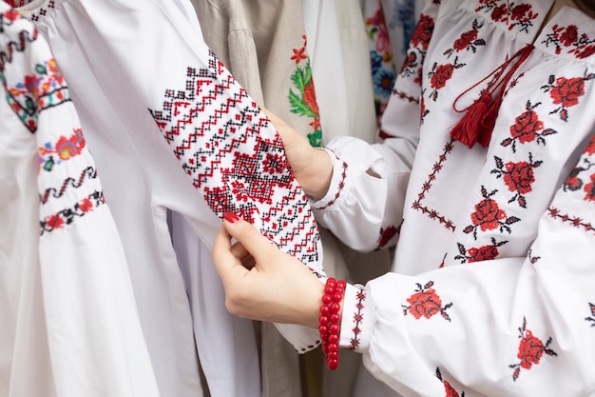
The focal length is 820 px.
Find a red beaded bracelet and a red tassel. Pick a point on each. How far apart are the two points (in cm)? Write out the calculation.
Red beaded bracelet: pixel (331, 320), depth: about 75.3 cm
Red tassel: pixel (485, 104), depth: about 80.8 cm
Gap across the image: about 25.6 cm
Depth gap = 80.8 - 75.3 = 5.5 cm
Total distance = sqrt(gap across the image^2 + depth gap^2) = sqrt(25.6^2 + 5.5^2) = 26.2 cm
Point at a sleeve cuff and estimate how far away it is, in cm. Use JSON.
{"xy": [356, 319], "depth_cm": 75.0}
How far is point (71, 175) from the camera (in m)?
0.659
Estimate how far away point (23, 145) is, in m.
0.665
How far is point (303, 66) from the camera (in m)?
0.825
